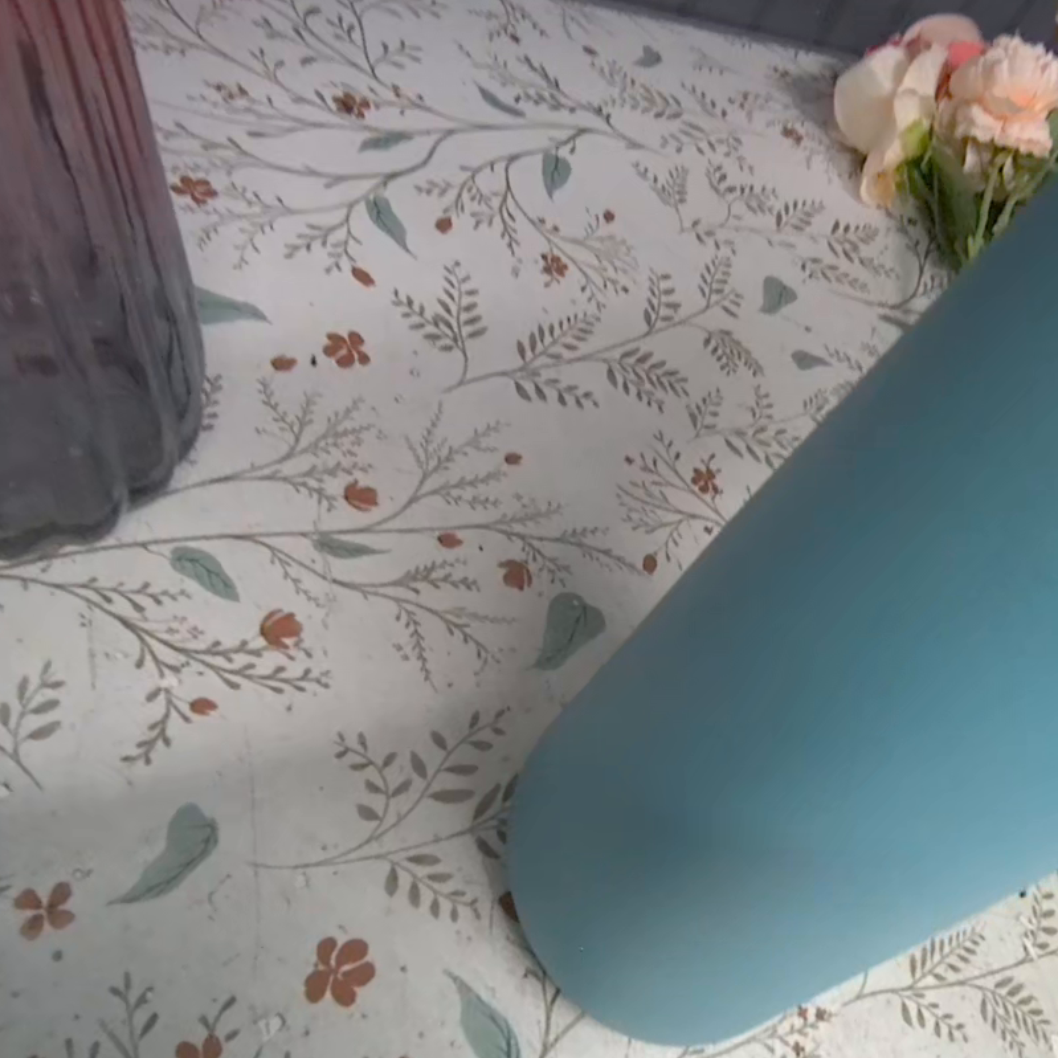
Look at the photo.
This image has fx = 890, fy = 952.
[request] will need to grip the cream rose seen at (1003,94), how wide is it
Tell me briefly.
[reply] Looks like 5.7 centimetres.
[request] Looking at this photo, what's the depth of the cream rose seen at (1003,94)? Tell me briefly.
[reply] Looks like 46.7 centimetres.
